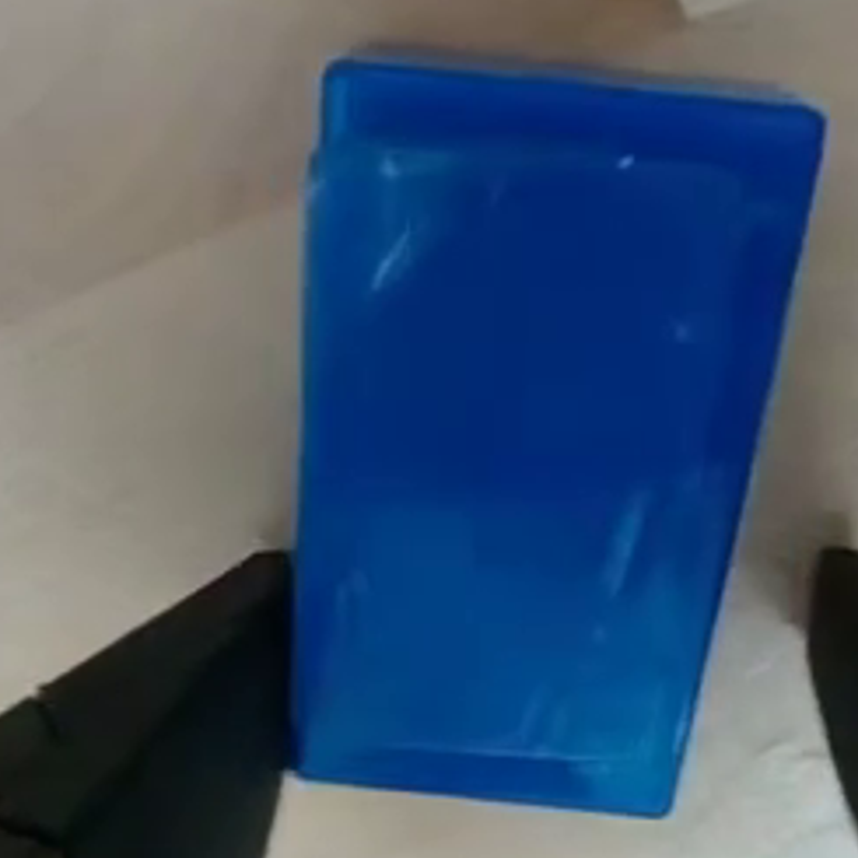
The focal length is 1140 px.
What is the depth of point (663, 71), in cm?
8.5
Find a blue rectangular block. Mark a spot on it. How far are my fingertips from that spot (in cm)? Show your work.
Where the fingertips would meet: at (571, 598), depth ≈ 10.9 cm
Blue rectangular block: at (544, 432), depth ≈ 7.8 cm
Ahead = object depth - fingertip depth = 7.8 - 10.9 = -3.1 cm
Right of the fingertips ≈ -0.5 cm
Down from the fingertips ≈ -1.7 cm
Total distance = sqrt(ahead^2 + right^2 + down^2) = sqrt((-3.1)^2 + (-0.5)^2 + (-1.7)^2) = 3.6 cm
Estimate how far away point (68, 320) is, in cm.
9.4
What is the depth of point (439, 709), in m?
0.086
